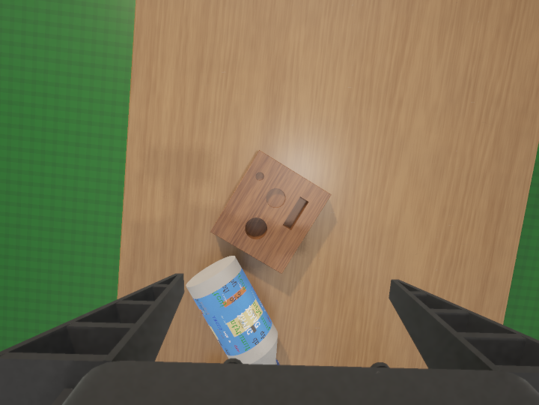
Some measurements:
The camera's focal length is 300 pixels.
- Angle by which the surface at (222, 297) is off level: 11°
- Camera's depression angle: 84°
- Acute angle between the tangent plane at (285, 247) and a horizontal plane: 0°
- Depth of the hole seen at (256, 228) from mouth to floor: 0.7 inches
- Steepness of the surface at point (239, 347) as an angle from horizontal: 10°
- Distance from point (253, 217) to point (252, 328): 4.8 inches
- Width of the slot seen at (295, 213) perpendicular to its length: 0.5 inches
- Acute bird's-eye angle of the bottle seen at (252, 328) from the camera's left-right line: 62°
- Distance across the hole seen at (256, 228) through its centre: 1.0 inches
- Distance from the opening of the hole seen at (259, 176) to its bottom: 0.2 inches
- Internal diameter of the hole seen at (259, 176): 0.4 inches
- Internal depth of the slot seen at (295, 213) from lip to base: 0.5 inches
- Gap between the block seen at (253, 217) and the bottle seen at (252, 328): 0.4 inches
